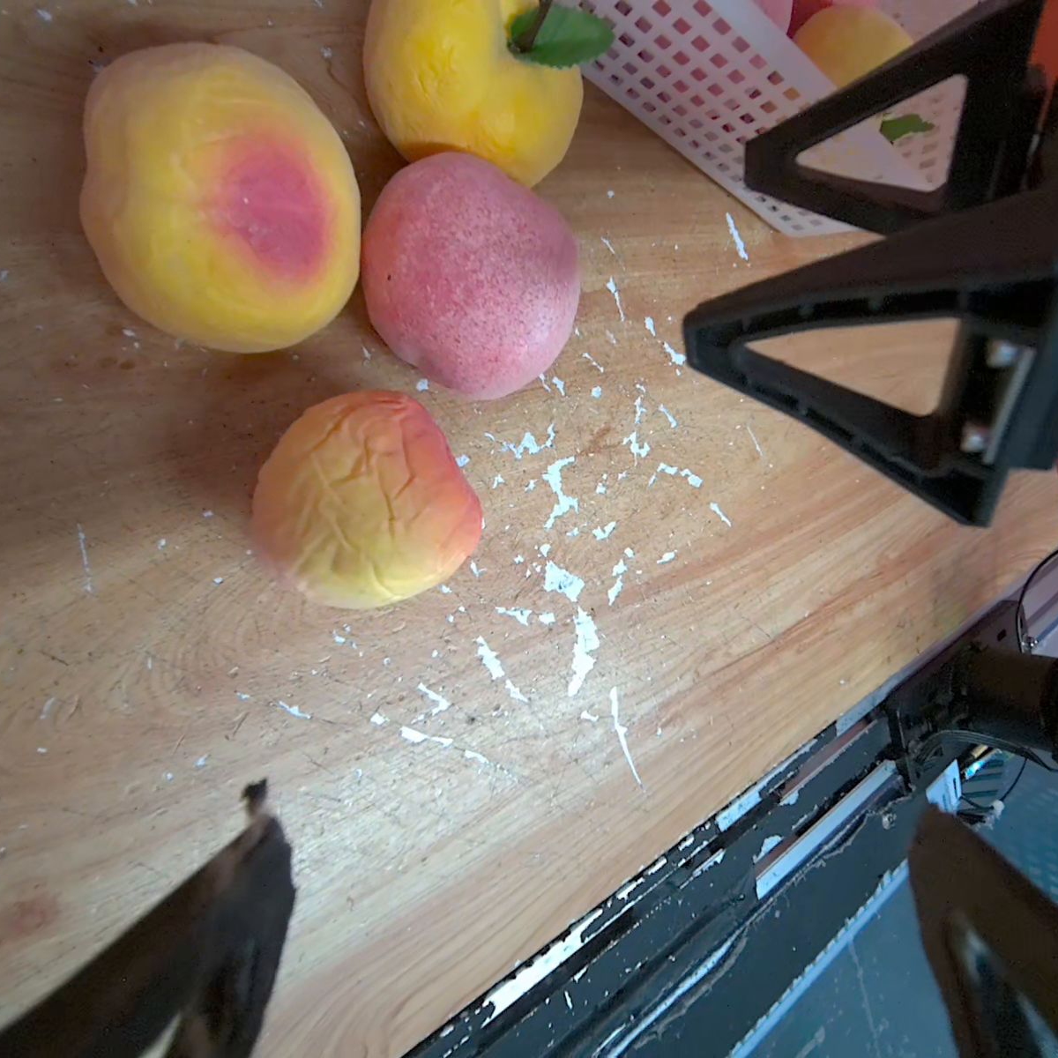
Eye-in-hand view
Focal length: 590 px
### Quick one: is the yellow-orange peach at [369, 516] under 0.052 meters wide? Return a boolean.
False

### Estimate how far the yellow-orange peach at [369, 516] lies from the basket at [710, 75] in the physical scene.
~0.232 meters.

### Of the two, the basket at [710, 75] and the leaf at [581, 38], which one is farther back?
The basket.

